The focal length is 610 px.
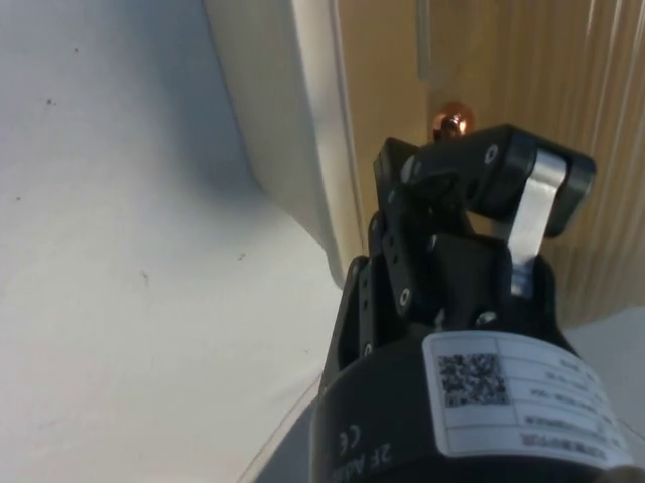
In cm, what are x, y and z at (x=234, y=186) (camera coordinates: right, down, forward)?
(-6.5, -4.7, 44.0)

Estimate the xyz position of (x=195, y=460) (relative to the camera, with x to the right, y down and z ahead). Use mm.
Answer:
(-122, 196, 580)

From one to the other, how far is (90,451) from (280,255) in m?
0.216

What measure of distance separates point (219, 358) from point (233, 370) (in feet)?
0.087

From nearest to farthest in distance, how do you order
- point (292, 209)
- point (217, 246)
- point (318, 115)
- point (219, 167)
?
1. point (318, 115)
2. point (292, 209)
3. point (219, 167)
4. point (217, 246)

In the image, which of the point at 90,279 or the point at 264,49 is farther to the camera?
the point at 90,279

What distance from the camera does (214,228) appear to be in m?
0.449

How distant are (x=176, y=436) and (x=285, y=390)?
0.118m

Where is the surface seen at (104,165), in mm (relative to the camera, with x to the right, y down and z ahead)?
(-133, -52, 371)

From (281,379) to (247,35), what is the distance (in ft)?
1.245

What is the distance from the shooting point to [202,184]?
16.61 inches

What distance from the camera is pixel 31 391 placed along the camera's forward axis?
0.424m

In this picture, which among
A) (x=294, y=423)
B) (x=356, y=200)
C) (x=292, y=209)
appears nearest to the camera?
(x=356, y=200)

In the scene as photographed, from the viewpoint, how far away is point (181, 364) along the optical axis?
503 mm

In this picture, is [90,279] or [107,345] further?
[107,345]

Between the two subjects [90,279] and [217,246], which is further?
[217,246]

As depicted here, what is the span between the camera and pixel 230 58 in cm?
34.5

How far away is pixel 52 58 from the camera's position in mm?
324

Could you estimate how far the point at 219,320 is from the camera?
1.647 feet

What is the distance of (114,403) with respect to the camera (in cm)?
47.8

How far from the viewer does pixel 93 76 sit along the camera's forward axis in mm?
341

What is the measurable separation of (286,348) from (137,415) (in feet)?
0.478

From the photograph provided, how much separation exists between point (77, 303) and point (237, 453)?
0.912 ft
